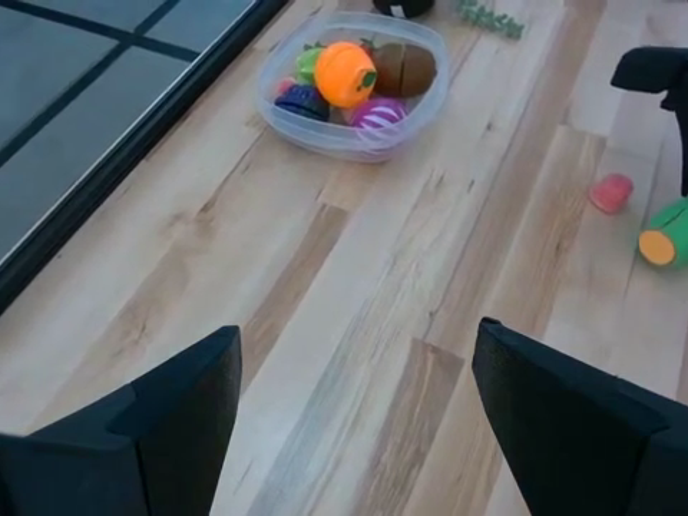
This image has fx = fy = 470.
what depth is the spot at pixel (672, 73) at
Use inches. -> about 13.2 inches
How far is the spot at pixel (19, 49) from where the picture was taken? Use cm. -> about 201.9 centimetres
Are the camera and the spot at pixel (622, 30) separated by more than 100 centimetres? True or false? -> false
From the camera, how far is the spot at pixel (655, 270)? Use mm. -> about 374 millimetres
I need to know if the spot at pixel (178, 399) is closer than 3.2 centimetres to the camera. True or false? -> false
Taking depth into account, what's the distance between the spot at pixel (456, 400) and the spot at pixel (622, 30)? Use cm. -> about 46.1 centimetres
